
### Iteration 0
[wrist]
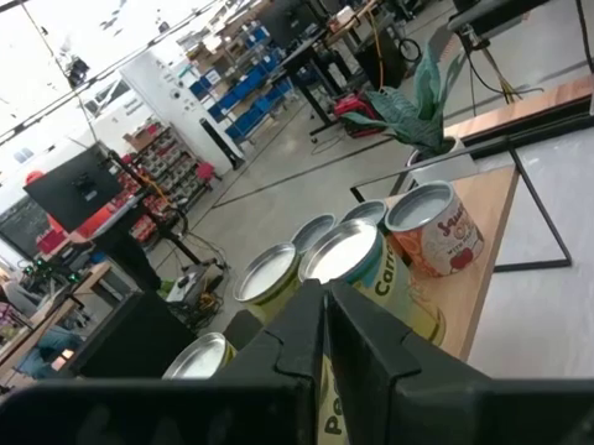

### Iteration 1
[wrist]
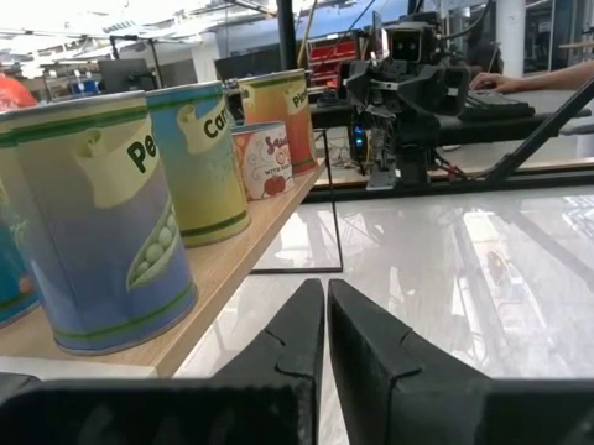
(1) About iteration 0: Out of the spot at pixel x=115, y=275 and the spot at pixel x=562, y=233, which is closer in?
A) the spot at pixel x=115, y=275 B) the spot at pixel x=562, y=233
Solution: B
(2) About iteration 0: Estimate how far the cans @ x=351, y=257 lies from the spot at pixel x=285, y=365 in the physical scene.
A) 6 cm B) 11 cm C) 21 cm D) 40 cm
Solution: C
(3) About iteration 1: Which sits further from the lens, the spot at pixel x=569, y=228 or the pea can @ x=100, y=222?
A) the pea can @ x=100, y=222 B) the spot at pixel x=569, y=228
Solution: B
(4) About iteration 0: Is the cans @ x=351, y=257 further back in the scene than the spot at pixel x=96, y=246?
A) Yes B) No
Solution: B
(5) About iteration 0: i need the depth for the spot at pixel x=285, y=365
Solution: 6 cm
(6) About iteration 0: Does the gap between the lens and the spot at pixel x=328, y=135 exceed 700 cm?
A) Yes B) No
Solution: B
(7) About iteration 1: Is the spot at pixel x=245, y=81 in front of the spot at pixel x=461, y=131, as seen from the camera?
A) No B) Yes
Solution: B
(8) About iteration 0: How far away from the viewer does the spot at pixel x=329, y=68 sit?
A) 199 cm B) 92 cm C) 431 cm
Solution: C
